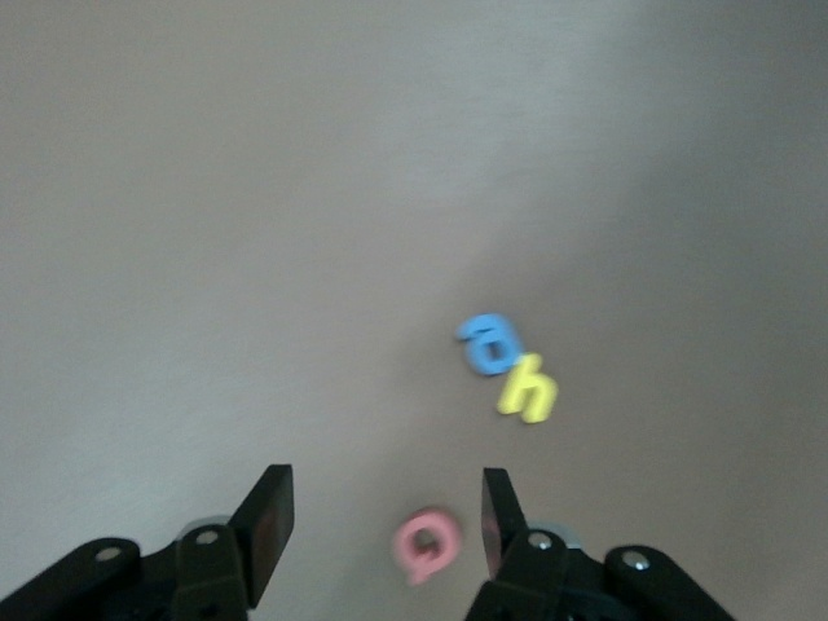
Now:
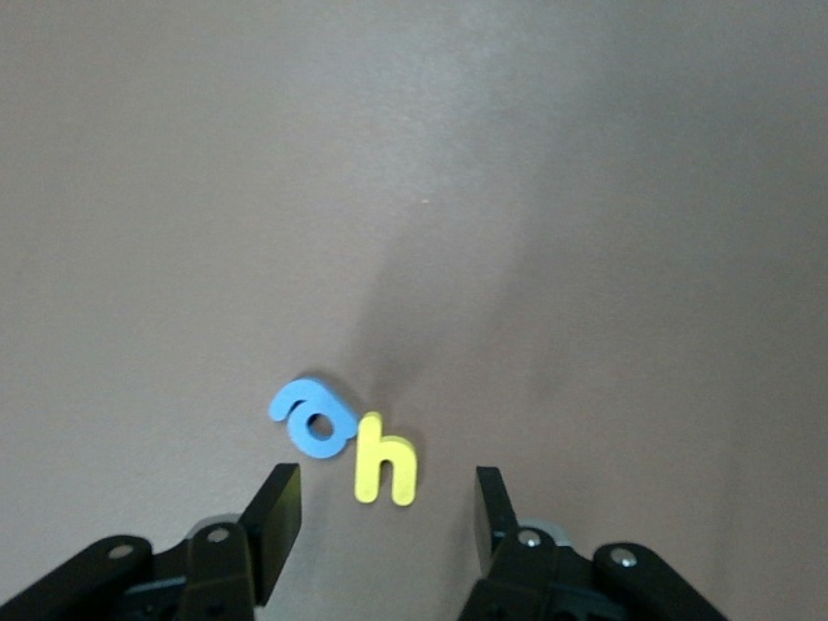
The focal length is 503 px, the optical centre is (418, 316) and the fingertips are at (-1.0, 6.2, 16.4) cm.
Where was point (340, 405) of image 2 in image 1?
[517, 338]
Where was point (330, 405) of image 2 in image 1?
[509, 337]
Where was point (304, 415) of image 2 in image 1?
[484, 341]
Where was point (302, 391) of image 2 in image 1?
[488, 323]
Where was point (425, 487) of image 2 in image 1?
[555, 414]
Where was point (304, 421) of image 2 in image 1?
[482, 345]
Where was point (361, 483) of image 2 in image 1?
[504, 400]
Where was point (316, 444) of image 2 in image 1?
[486, 363]
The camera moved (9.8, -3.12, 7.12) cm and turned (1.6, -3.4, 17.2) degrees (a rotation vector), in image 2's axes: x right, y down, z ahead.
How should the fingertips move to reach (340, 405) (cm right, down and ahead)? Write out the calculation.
Same point in image 1: (517, 338)
Lens distortion: small
With the camera's turn undone = (517, 338) rotated by (-1.6, 3.4, -17.2) degrees = (552, 317)
Shift in x = 552 - 340 = 212 px
Pixels from centre = 552 - 418 = 134 px
Depth = (focal length * move right - pixels from centre * move ahead) / shift = (503 * 9.8 - 134 * 7.12) / 212 = (4929.4 - 954.08) / 212 = 3975.32 / 212 = 18.8 cm
Right of the camera = (x - centre x) * depth / focal length = (340 - 418) * 18.8 / 503 = -2.9 cm
Down from the camera = (y - centre y) * depth / focal length = (405 - 316) * 18.8 / 503 = 3.3 cm
Offset = (right, down, depth) - fingertips = (-2.9, 3.3, 18.8) - (-1.0, 6.2, 16.4) = (-1.9, -2.9, 2.4) cm
If I closed now, would that point be between the fingertips? no
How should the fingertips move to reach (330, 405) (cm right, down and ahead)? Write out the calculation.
Same point in image 1: (509, 337)
Lens distortion: small
With the camera's turn undone = (509, 337) rotated by (-1.6, 3.4, -17.2) degrees = (544, 319)
Shift in x = 544 - 330 = 214 px
Pixels from centre = 544 - 418 = 126 px
Depth = (focal length * move right - pixels from centre * move ahead) / shift = (503 * 9.8 - 126 * 7.12) / 214 = (4929.4 - 897.12) / 214 = 4032.28 / 214 = 18.8 cm
Right of the camera = (x - centre x) * depth / focal length = (330 - 418) * 18.8 / 503 = -3.3 cm
Down from the camera = (y - centre y) * depth / focal length = (405 - 316) * 18.8 / 503 = 3.3 cm
Offset = (right, down, depth) - fingertips = (-3.3, 3.3, 18.8) - (-1.0, 6.2, 16.4) = (-2.3, -2.9, 2.4) cm
If I closed now, would that point be between the fingertips? no
